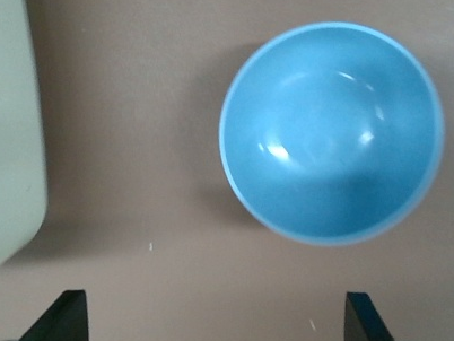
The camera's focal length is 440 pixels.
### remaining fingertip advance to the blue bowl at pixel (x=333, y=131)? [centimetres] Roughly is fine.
Around 15 centimetres

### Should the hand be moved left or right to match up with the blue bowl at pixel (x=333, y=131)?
Right

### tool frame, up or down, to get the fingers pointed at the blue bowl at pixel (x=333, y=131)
Up

